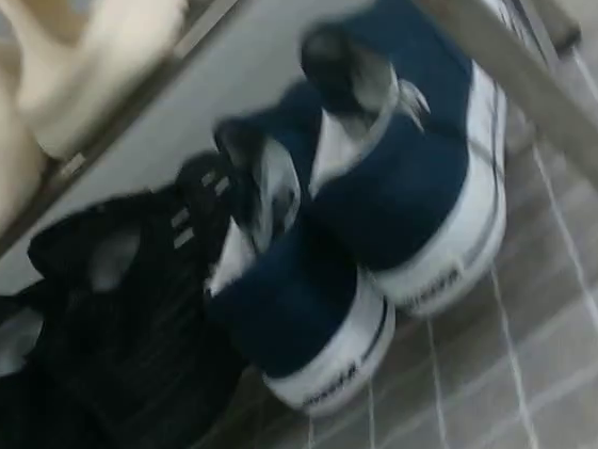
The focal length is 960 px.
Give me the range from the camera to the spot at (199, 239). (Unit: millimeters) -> I'd estimate 528 mm.
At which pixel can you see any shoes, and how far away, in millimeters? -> (358, 253), 428 mm
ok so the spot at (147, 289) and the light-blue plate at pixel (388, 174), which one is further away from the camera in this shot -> I can't spot any light-blue plate.
